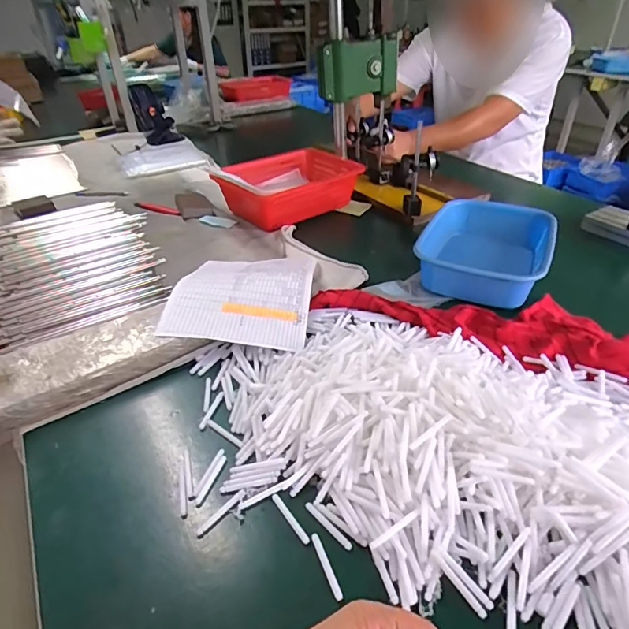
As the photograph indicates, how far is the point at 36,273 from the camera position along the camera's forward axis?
0.65m

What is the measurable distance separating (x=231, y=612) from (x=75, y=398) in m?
0.31

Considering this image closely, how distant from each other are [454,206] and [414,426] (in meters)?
0.54

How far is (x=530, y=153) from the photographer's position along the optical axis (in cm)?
142.1

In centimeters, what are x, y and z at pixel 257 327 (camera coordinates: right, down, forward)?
(-8.2, 1.9, 64.2)

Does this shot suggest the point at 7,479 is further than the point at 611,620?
Yes

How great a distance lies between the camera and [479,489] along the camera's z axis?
0.43 meters

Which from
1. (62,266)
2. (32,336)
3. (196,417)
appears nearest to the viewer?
(196,417)

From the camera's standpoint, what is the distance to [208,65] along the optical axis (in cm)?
183.9

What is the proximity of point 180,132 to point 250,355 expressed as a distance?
1.26 metres

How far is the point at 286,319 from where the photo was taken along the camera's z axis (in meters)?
0.65

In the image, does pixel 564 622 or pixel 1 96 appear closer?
pixel 564 622

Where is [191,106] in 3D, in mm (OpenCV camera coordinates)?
(-477, -803, 1728)

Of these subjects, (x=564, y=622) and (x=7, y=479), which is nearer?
(x=564, y=622)

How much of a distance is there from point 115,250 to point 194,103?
4.037 ft

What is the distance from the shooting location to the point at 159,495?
1.483 feet

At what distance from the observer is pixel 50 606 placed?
1.219 feet

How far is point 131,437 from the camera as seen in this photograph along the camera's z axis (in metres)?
0.51

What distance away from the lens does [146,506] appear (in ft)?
1.46

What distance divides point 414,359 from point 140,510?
0.34 metres

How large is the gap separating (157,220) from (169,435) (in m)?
0.57

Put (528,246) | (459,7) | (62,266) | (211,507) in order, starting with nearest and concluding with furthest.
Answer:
(211,507)
(62,266)
(528,246)
(459,7)

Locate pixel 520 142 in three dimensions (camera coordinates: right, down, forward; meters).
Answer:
(0.633, -0.529, 1.372)
